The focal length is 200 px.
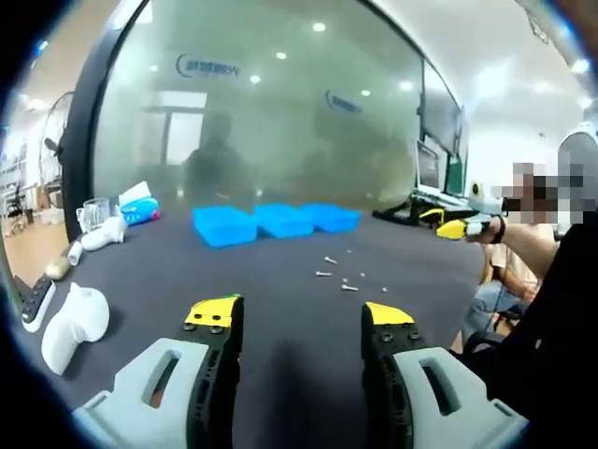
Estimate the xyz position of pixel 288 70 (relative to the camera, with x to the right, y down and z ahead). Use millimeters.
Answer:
(-68, -612, 640)

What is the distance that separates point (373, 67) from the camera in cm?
85.0

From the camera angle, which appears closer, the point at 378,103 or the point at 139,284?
the point at 139,284

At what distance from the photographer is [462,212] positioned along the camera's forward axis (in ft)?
1.029

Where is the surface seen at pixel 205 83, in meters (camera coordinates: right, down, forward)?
(-0.346, -0.474, 0.502)

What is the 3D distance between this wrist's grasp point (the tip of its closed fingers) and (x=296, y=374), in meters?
0.093

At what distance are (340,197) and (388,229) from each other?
0.320m

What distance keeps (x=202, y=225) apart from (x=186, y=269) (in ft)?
0.441

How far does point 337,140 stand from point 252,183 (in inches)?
17.25

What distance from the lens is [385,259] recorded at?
41.8 cm

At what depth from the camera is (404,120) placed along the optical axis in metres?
1.077

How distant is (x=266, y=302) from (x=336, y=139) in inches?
31.05

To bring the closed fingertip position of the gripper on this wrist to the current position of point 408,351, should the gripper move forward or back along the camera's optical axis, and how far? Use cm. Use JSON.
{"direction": "back", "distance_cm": 6.7}

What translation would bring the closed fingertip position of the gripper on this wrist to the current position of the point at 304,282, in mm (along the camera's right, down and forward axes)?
(2, 50, 190)

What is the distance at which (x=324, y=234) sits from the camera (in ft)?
1.915

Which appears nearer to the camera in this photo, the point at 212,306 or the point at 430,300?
the point at 212,306

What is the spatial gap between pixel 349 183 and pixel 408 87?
37.38 inches

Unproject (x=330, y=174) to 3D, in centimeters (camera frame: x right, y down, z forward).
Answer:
(11.5, -20.7, 87.3)

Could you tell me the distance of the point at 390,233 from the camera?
0.633m

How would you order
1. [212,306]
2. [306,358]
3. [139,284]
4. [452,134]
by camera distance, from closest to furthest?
[212,306] → [306,358] → [139,284] → [452,134]

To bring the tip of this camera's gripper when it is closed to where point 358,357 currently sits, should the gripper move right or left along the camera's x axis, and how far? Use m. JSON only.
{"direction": "right", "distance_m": 0.057}

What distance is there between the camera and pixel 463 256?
428 millimetres

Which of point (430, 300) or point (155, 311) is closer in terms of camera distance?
point (155, 311)

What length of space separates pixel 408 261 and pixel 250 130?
64.7 centimetres

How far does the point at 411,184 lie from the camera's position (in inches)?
49.79

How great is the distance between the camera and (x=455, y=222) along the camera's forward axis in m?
0.277

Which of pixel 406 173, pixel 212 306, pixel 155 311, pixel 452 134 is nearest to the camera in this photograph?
pixel 212 306
